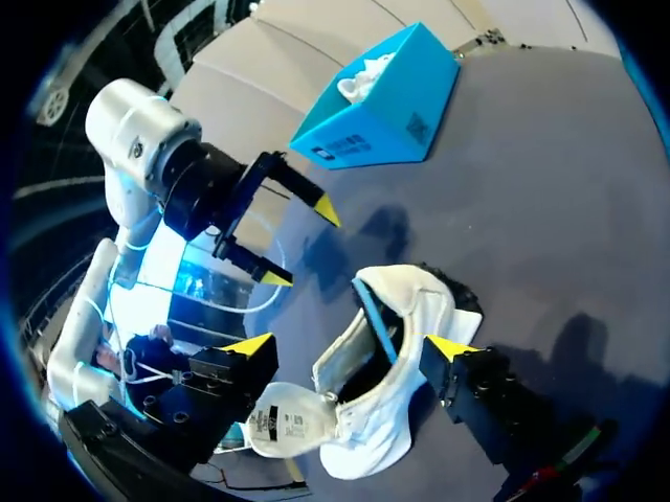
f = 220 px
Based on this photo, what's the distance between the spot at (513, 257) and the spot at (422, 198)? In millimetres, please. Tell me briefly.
That's roughly 162 mm.
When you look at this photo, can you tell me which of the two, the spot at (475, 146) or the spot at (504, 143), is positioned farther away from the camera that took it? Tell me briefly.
the spot at (475, 146)
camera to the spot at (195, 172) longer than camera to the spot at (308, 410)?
No.
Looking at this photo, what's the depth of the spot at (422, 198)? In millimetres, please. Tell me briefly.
Close to 301 mm.
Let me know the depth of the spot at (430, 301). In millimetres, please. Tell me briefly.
It's 156 mm away.
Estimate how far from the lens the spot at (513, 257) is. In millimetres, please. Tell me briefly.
Approximately 178 mm.
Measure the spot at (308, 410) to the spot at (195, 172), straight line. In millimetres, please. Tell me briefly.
Estimated: 230 mm.
